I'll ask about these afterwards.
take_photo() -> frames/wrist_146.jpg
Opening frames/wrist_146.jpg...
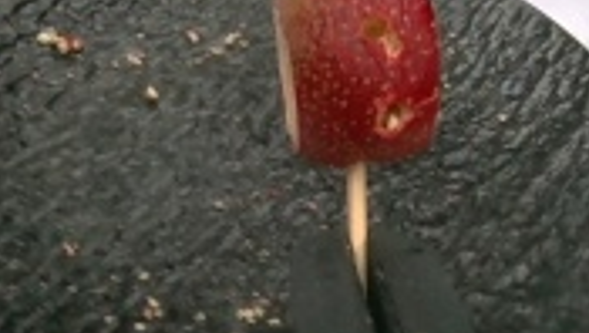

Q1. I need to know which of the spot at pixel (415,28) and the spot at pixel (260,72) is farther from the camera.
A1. The spot at pixel (260,72), I'd say.

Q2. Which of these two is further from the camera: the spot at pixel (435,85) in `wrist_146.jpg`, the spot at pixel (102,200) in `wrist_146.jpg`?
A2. The spot at pixel (102,200) in `wrist_146.jpg` sits farther back.

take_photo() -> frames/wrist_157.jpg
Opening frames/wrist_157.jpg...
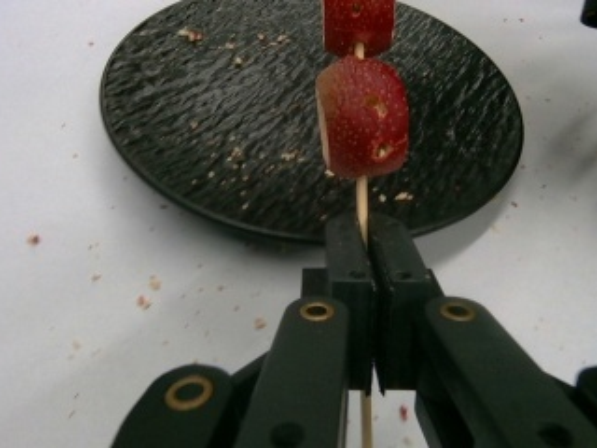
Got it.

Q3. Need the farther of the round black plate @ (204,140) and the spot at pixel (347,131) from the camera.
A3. The round black plate @ (204,140) lies farther out.

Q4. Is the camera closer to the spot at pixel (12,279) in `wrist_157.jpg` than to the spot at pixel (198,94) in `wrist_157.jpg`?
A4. yes

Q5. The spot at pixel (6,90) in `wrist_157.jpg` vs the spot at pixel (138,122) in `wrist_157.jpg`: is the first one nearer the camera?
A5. no

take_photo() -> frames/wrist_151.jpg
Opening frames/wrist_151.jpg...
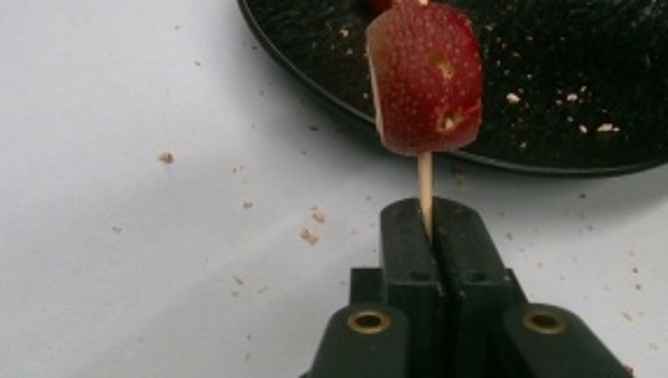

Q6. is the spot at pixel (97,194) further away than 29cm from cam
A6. no

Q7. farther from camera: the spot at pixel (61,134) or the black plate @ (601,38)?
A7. It's the black plate @ (601,38).

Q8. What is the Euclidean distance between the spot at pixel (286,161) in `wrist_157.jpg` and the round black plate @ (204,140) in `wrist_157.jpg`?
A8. It's about 3.8cm.

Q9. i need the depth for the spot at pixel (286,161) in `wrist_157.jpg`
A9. Depth: 18.6cm.

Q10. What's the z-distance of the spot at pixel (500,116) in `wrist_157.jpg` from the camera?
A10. It's roughly 20.2cm from the lens.

